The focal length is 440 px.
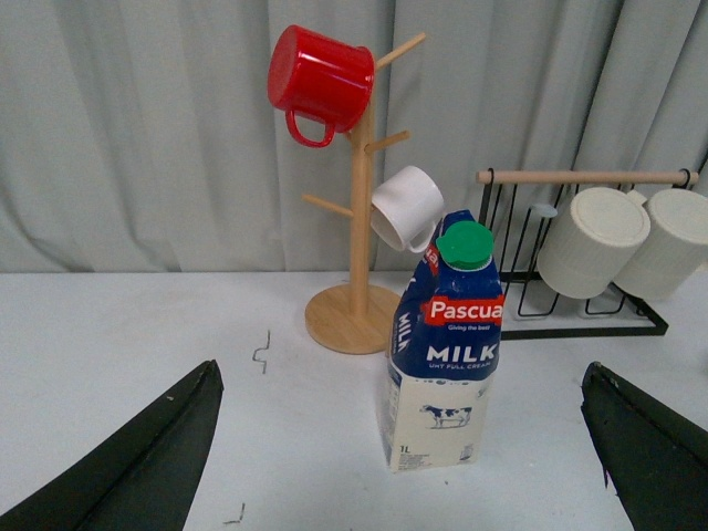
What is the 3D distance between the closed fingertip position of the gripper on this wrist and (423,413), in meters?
0.24

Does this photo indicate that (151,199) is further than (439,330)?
Yes

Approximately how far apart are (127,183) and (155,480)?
21.02 inches

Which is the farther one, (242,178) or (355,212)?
(242,178)

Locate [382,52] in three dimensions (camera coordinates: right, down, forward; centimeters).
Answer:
(2.9, -22.6, 45.2)

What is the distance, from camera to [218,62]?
1.470ft

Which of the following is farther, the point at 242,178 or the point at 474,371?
the point at 242,178

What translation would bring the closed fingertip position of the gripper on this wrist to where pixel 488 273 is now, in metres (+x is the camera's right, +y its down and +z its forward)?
(0.073, -0.021, 0.169)

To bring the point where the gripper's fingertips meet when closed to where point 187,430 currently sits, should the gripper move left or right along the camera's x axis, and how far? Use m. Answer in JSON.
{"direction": "left", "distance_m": 0.040}

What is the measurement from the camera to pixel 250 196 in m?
0.54

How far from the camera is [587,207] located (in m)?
0.43

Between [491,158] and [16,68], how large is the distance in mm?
521

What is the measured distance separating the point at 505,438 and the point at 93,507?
391 mm

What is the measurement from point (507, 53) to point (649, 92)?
17.0 centimetres

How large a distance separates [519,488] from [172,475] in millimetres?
347

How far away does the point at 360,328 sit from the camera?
50.4 centimetres

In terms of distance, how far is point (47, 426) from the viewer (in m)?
0.40

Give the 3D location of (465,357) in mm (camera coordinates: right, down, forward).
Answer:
(72, 56, 287)

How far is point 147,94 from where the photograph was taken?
0.45m

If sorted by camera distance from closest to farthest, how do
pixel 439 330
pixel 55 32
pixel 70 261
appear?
pixel 439 330 → pixel 55 32 → pixel 70 261

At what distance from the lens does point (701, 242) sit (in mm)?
421

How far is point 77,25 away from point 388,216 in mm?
359

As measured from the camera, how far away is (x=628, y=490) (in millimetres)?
86

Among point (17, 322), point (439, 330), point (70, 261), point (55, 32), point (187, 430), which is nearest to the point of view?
point (187, 430)

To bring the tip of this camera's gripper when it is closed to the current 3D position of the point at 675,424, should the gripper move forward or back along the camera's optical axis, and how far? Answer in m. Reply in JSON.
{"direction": "back", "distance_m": 0.024}

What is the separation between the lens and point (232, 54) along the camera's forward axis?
44.6cm

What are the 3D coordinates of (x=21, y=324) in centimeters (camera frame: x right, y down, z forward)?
(-40.0, 6.3, 52.6)
